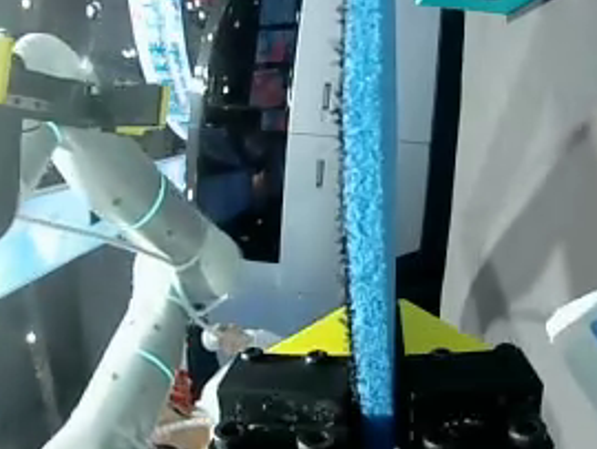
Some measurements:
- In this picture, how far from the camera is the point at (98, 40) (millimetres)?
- about 6408 mm
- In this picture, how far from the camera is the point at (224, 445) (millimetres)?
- about 73 mm
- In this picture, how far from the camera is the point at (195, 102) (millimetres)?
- about 2642 mm
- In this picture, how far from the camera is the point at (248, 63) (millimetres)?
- about 2574 mm
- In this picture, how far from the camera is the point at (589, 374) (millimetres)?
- about 113 mm
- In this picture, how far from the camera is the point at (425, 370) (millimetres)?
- about 82 mm
